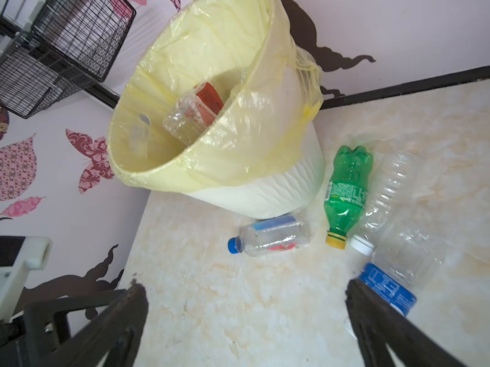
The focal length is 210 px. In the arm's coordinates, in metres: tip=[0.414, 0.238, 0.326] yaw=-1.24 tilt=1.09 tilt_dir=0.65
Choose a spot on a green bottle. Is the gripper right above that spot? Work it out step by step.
Green bottle: at (353, 162)
Going straight down, the gripper lands at: (347, 298)
Offset right in the image ≈ 0.064 m
Offset up in the image ≈ 0.182 m
Image right, in the arm's axes = (cos(yaw), sin(yaw)) = (cos(-1.24), sin(-1.24)) = (0.325, -0.946)
Image up, in the arm's axes = (-sin(yaw), cos(yaw)) = (0.946, 0.325)
Move = offset right * image right + offset up * image up = 0.064 * (0.325, -0.946) + 0.182 * (0.946, 0.325) = (0.193, -0.001) m
Goal = tip + move = (0.414, 0.238) + (0.193, -0.001) = (0.607, 0.237) m
Length of the move = sqrt(0.193^2 + (-0.001)^2) = 0.193 m
Lined up (within 0.02 m)? 0.193 >= 0.02, so no
